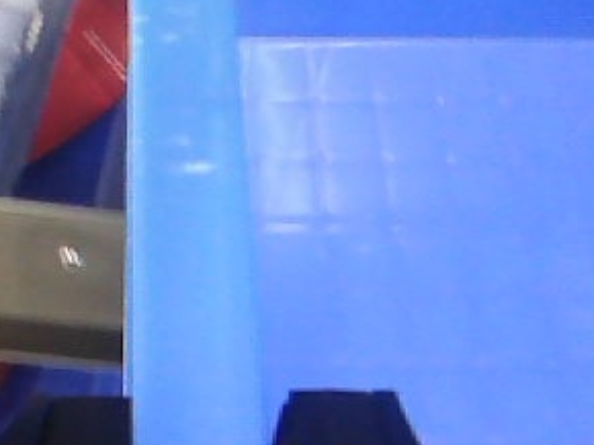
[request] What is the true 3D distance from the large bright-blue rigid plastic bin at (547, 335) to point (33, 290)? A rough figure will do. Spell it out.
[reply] One hundred ninety-eight millimetres.
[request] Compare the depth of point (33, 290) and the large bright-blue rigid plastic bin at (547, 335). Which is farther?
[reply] Point (33, 290).
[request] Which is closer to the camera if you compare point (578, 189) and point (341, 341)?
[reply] Point (341, 341).
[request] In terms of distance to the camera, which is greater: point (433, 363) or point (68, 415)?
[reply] Point (433, 363).
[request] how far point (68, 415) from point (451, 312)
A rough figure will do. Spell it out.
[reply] Two hundred two millimetres.
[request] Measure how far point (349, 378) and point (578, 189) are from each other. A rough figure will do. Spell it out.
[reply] One hundred three millimetres.
